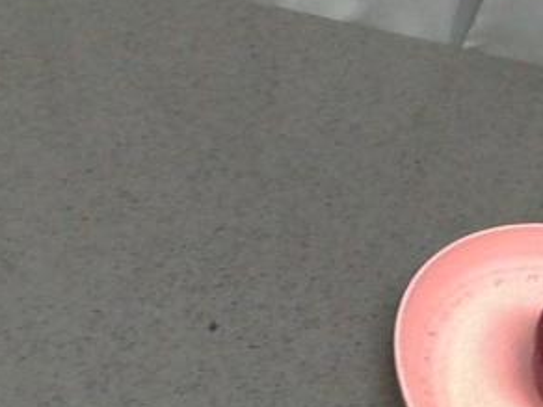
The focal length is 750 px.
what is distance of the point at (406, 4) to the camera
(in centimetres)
About 68.2 cm.
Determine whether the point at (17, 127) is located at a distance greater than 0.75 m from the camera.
no
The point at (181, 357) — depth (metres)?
Somewhere near 0.392 m.
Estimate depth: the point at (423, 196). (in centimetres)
Around 52.3 cm.
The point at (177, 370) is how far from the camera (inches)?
It's about 15.2 in away.
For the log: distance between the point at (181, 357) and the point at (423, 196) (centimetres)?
They're about 21.9 cm apart.
